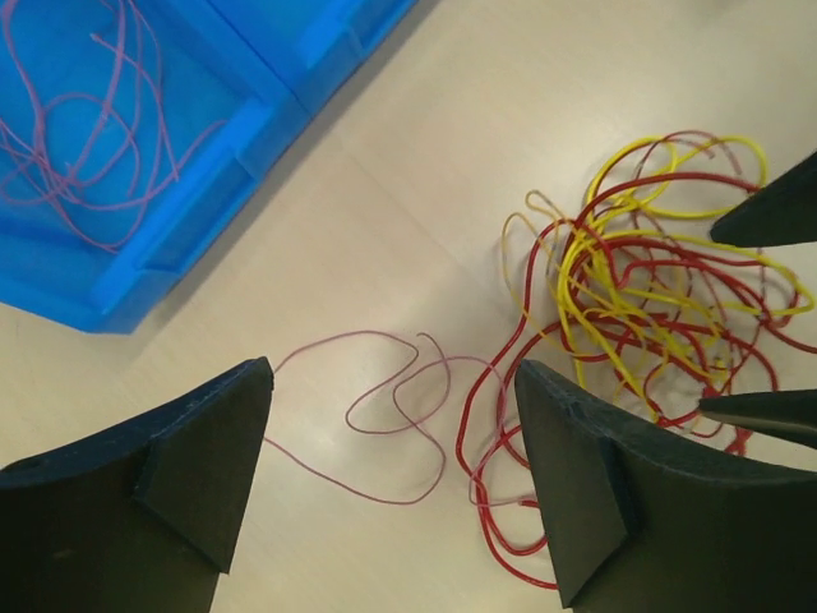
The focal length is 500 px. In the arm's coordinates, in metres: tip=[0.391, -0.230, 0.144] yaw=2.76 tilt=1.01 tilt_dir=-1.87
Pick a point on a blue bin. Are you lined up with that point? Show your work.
Blue bin: pixel (106, 277)
Spot straight below the gripper: (432, 369)
Offset right in the picture ≈ -0.150 m
Offset up in the picture ≈ 0.046 m
Picture right, in the arm's axes = (cos(yaw), sin(yaw)) = (cos(2.76), sin(2.76)) = (-0.928, 0.372)
Picture up, in the arm's axes = (-sin(yaw), cos(yaw)) = (-0.372, -0.928)
Move = offset right × picture right + offset up × picture up = -0.150 × (-0.928, 0.372) + 0.046 × (-0.372, -0.928) = (0.122, -0.098) m
New position = tip + move = (0.391, -0.230) + (0.122, -0.098) = (0.513, -0.328) m
Distance to move = √(0.122² + (-0.098)²) = 0.156 m
Lined up (within 0.02 m)? 0.156 ≥ 0.02, so no
